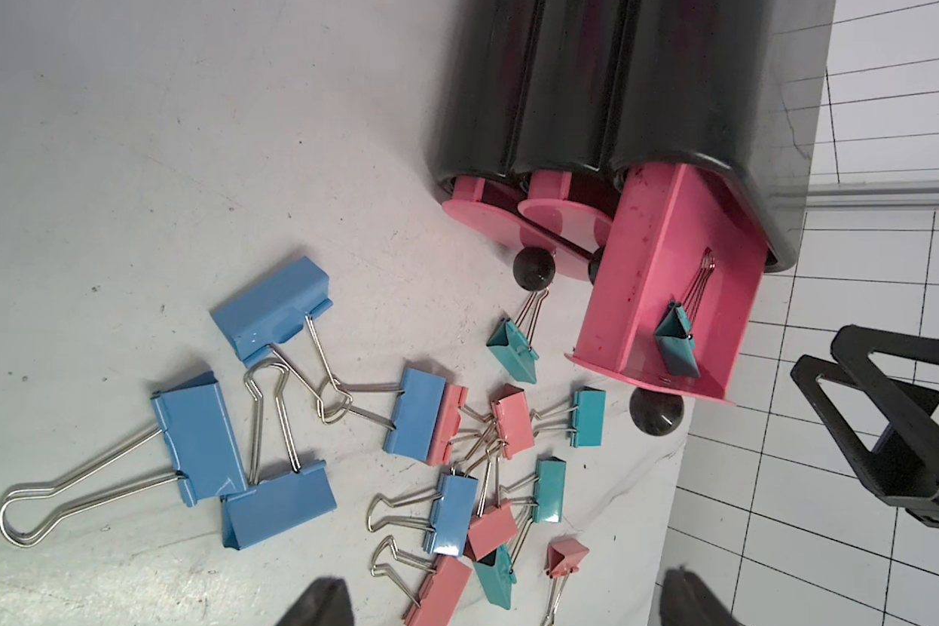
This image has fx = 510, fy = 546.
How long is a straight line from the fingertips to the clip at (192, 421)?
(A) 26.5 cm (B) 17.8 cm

(B)

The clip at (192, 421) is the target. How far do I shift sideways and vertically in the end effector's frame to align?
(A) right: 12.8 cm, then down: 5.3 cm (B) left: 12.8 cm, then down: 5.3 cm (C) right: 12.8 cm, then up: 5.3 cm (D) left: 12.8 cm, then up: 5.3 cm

(B)

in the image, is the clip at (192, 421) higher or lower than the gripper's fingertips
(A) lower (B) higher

(B)

